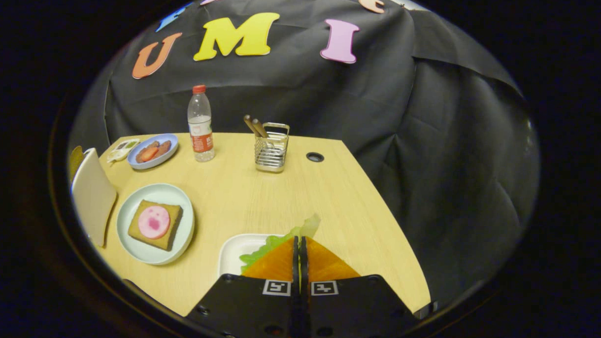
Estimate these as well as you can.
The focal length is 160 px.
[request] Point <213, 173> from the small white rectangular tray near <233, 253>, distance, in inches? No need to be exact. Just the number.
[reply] 10
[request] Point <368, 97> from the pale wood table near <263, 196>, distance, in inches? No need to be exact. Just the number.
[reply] 27
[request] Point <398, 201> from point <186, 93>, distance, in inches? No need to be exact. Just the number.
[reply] 48
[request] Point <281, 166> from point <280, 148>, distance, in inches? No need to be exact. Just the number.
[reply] 2
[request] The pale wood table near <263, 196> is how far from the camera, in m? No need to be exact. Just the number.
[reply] 0.34
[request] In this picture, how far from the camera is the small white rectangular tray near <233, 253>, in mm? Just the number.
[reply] 202
